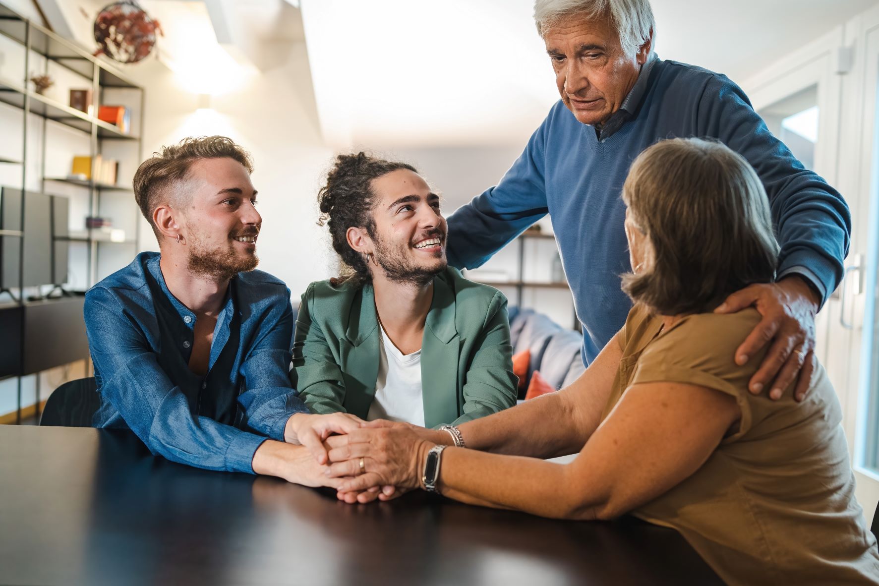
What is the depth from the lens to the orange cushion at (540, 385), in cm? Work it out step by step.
Edges: (526, 390), (555, 390)
Real span across the line of sight ~ 15.2 cm
Span in the image = 555 - 526 = 29 px
Focal length ~ 670 px
Distance from the camera = focal length * real span / span in the image = 670 * 15.2 / 29 = 351.2 cm
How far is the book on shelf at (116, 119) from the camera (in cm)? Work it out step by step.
Edges: (98, 117), (130, 117)
Real span across the line of sight ~ 29.2 cm
Span in the image = 130 - 98 = 32 px
Distance from the camera = focal length * real span / span in the image = 670 * 29.2 / 32 = 611.4 cm
